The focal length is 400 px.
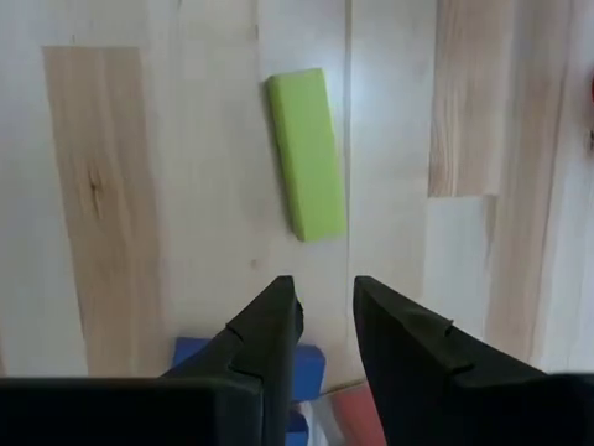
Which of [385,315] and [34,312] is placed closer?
[385,315]

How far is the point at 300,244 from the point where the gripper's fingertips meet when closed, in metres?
0.10

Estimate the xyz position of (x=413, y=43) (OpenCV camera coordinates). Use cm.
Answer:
(5.7, -8.7, 19.5)

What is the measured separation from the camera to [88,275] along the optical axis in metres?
0.18

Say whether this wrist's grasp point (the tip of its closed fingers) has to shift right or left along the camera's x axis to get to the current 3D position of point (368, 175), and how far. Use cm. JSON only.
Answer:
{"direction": "right", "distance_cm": 2.7}

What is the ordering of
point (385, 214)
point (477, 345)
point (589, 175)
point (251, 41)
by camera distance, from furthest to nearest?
point (589, 175), point (385, 214), point (251, 41), point (477, 345)

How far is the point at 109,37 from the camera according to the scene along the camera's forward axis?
166mm

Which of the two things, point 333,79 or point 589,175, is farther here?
point 589,175

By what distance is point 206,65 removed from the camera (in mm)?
177

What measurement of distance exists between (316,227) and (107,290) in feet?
0.34

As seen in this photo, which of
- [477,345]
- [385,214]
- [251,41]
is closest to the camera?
[477,345]

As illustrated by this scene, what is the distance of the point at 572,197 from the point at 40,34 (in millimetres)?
283

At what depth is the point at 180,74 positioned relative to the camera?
0.18m

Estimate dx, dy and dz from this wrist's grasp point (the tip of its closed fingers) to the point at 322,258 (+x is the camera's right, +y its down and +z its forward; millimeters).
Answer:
(4, -1, 100)

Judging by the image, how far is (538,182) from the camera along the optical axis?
229 millimetres

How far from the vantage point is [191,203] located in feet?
0.62

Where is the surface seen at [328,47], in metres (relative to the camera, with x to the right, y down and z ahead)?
(0.015, -0.081, 0.187)

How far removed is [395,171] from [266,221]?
7.1cm

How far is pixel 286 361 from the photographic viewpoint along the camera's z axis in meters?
0.08

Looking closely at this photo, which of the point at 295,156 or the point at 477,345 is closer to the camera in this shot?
the point at 477,345

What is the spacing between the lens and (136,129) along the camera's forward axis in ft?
0.58

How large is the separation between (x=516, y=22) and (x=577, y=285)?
0.16 m

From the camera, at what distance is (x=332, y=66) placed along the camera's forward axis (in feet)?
0.62

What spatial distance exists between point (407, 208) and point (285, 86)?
9.1cm

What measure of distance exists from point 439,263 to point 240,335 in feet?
0.58

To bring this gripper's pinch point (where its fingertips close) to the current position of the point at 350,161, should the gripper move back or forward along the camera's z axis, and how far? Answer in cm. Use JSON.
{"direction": "forward", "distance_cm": 9.2}

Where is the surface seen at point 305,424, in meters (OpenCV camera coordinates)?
(0.004, 0.108, 0.214)
